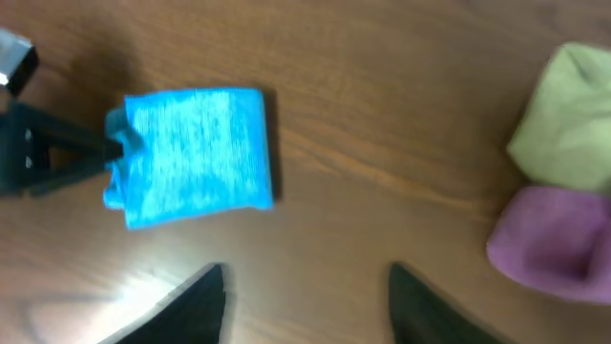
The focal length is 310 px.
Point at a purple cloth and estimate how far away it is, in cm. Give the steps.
Pixel: (550, 240)
Edges: (547, 292), (559, 188)
Size in the image = √((559 - 547)² + (292 - 188)²) = 105 px
Physical size ≈ 10.1 cm
Depth = focal length · physical size / size in the image = 310 · 10.1 / 105 = 29.8 cm
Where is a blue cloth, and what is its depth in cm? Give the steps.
Pixel: (192, 171)
Edges: (178, 91), (190, 217)
Size in the image = √((190 - 178)² + (217 - 91)²) = 127 px
Physical size ≈ 12.3 cm
Depth = focal length · physical size / size in the image = 310 · 12.3 / 127 = 30.0 cm
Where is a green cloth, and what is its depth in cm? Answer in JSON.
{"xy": [558, 149], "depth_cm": 31.2}
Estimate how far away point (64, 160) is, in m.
0.300
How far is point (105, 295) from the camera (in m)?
0.302
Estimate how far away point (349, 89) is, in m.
0.348
